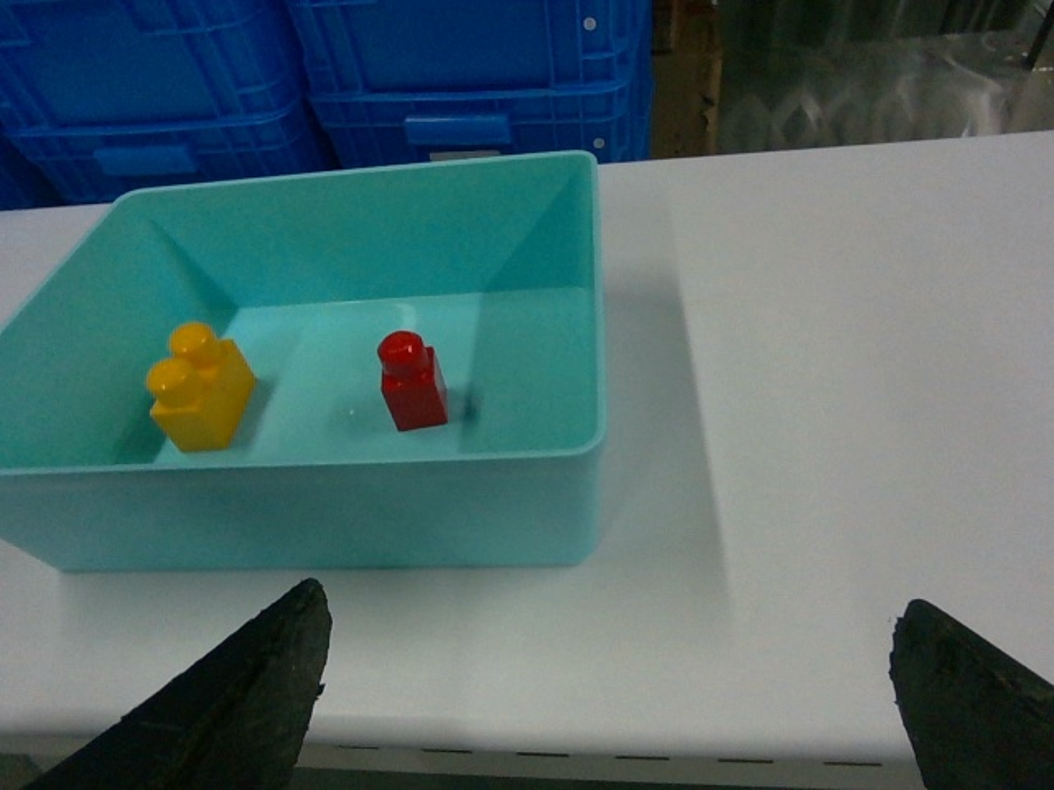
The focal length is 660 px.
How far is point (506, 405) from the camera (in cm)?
38.2
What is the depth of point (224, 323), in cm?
47.3
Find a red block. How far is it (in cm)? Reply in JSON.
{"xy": [412, 377], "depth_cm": 36.1}
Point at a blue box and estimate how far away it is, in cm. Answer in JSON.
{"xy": [364, 45], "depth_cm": 59.2}
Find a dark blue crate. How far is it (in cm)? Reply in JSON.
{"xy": [93, 163], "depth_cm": 67.7}
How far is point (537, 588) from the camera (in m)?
0.317
